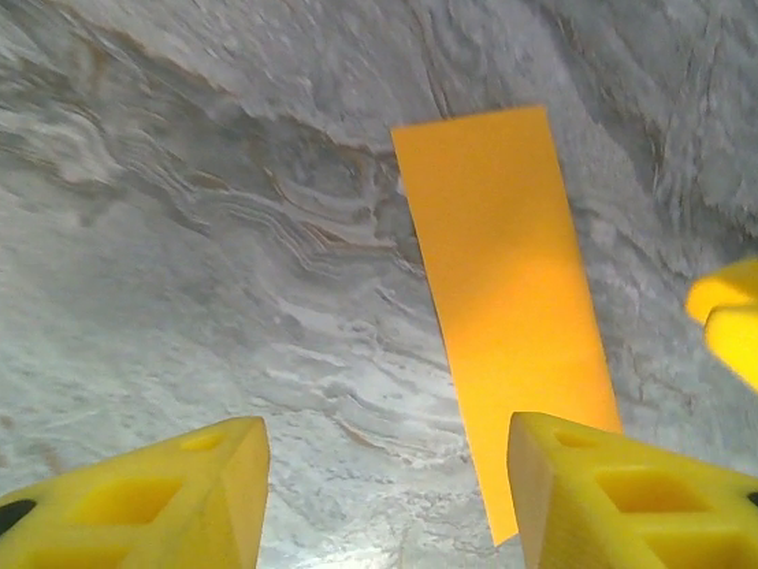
Prompt: How far ahead of the fingertips, in the direction they point, is the orange-yellow paper located at <487, 200>?
Response: About 18.1 cm.

Prompt: Left/right offset of the orange-yellow paper located at <487, 200> with respect to the end effector?
Response: Right: 5.1 cm.

